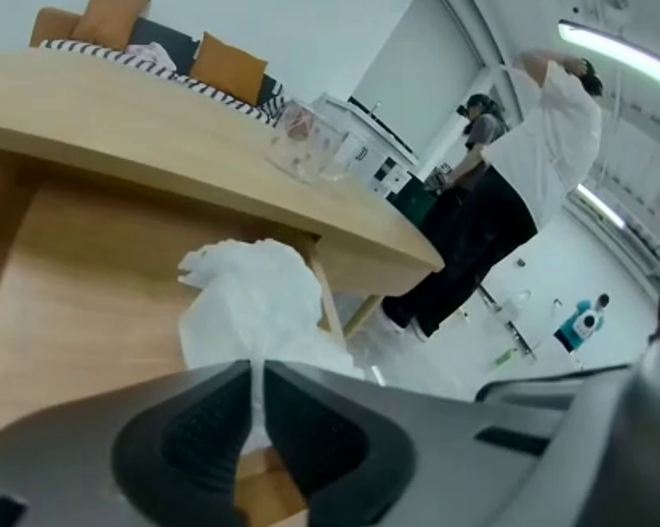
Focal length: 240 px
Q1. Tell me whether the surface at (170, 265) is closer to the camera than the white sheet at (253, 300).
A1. no

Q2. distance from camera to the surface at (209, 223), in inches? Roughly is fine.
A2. Maybe 11 inches.

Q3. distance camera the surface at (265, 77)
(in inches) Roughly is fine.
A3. 60 inches, roughly.

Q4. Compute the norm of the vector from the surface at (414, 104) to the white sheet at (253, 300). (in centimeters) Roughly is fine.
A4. I'd say 330 centimeters.

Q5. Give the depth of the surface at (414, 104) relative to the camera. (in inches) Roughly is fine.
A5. Close to 103 inches.

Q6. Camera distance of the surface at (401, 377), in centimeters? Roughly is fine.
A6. Estimated at 99 centimeters.

